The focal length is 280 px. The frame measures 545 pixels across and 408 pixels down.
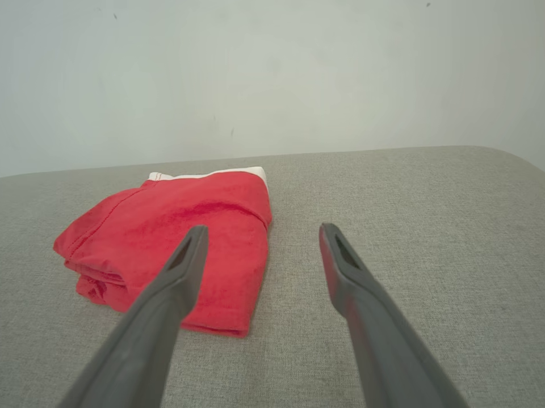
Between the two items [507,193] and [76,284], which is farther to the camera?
[507,193]

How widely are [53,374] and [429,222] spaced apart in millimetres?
338

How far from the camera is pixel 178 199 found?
255 mm

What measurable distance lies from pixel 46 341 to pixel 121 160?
1.846ft

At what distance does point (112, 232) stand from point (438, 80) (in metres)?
0.594

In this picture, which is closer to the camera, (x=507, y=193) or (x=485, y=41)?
(x=507, y=193)

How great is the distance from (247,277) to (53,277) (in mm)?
198

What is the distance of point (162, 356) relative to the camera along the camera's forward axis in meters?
0.064

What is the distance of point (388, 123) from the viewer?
0.575 metres

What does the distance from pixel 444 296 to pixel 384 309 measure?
0.553 ft

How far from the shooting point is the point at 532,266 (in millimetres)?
213

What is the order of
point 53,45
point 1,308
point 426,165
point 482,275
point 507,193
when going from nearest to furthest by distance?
point 482,275, point 1,308, point 507,193, point 426,165, point 53,45

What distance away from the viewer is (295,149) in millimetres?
624

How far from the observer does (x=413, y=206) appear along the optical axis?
289mm

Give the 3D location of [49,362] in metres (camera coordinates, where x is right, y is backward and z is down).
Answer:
(-0.165, -0.189, 0.117)

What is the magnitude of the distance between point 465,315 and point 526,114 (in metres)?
0.562

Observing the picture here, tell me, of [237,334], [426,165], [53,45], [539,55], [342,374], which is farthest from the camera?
[53,45]

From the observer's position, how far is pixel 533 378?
148mm

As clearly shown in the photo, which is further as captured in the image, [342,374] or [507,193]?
[507,193]

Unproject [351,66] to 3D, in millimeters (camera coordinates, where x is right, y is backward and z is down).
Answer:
(147, -534, -259)

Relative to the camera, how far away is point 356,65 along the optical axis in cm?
53.2

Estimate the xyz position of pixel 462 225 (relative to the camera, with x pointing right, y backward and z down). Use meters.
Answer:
(0.182, -0.259, 0.020)

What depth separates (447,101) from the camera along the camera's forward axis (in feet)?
1.774
